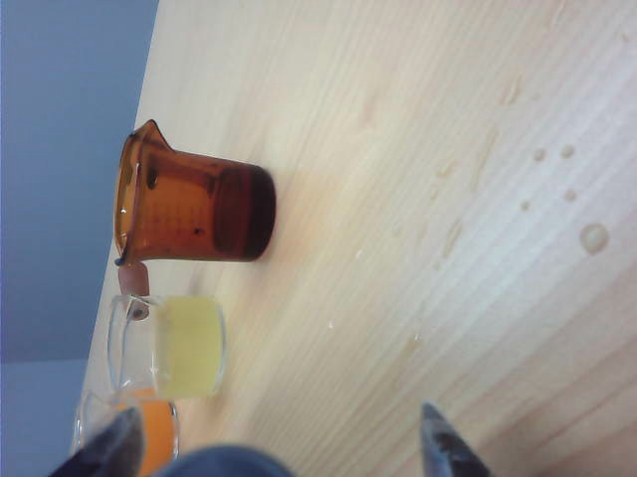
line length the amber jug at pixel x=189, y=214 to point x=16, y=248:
81.4 in.
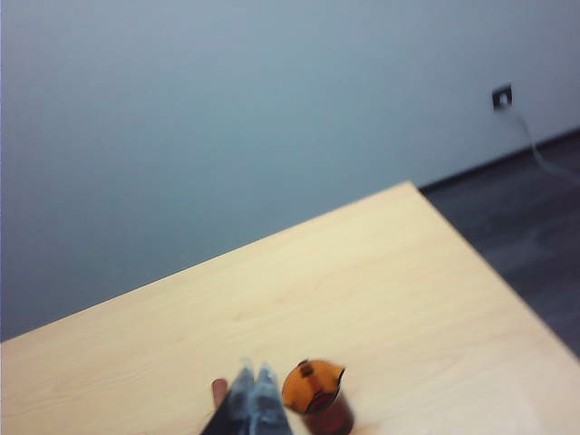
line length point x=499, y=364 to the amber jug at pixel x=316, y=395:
7.4 in.
